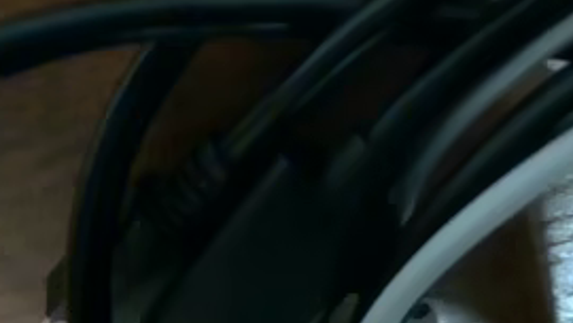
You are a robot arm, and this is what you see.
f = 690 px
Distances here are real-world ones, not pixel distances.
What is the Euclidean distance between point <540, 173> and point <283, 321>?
3.2 cm or so.
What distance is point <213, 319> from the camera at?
Somewhere near 7.5 cm.
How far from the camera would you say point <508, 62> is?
Its depth is about 6.1 cm.
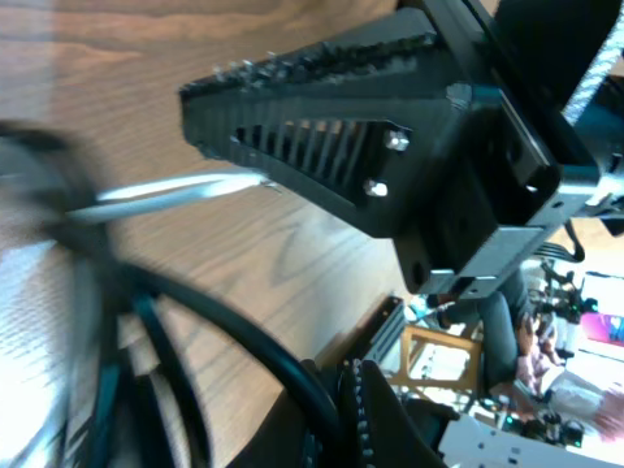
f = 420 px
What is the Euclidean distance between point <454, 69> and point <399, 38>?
2.2 cm or so.
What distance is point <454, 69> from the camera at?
Somewhere near 11.9 cm.
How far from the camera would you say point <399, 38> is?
Its depth is about 12.9 cm.
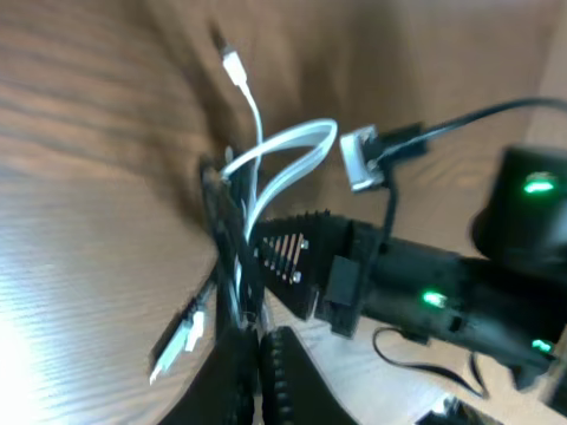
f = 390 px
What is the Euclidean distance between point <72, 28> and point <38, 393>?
21.9 cm or so.
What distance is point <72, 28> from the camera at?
Somewhere near 19.6 cm.
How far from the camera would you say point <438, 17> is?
Its depth is about 44.1 cm.
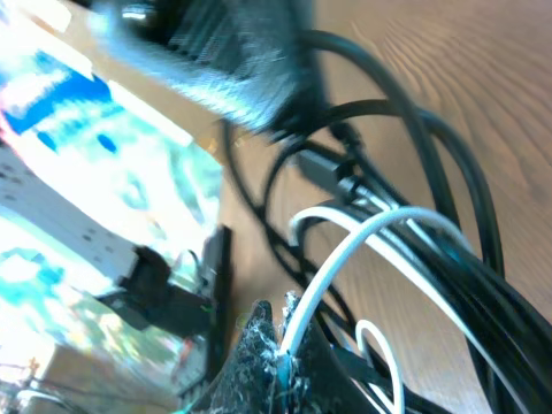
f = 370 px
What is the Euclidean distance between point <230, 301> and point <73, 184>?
75.6 cm or so.
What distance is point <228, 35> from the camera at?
Somewhere near 10.3 cm.
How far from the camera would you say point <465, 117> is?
Its depth is about 37.7 cm.
